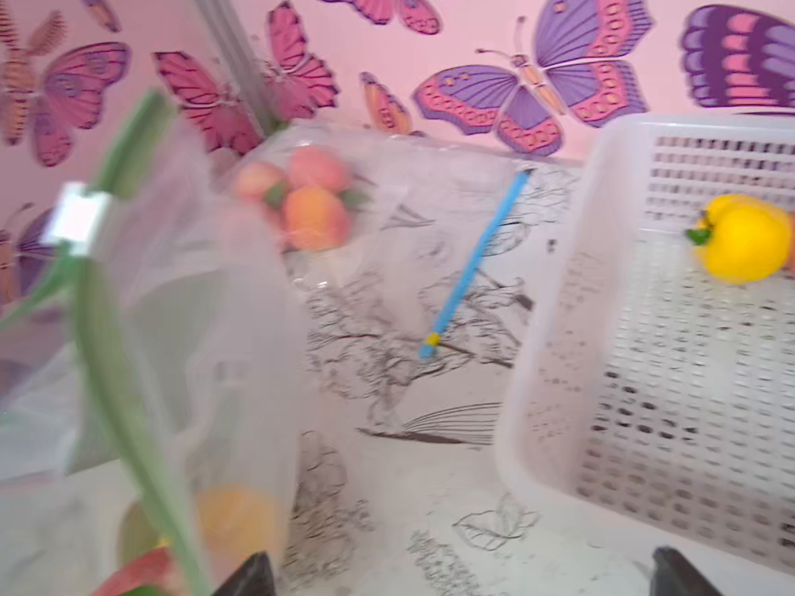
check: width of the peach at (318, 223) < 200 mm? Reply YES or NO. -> YES
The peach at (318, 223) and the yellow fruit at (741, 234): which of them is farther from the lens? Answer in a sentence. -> Given the peach at (318, 223) and the yellow fruit at (741, 234), the farther one from the lens is the peach.
